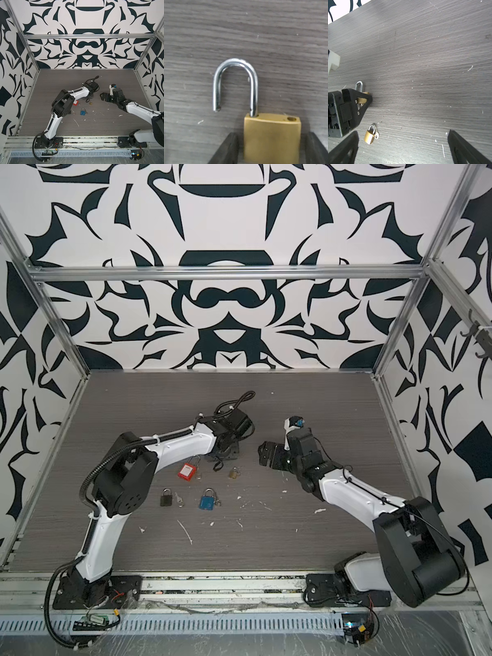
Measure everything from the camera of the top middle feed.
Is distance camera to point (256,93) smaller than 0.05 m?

No

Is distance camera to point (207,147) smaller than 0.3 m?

Yes

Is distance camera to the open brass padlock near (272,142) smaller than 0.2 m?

Yes

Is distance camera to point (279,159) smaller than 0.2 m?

Yes

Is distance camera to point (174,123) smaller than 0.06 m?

No

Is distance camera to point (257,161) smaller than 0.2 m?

Yes

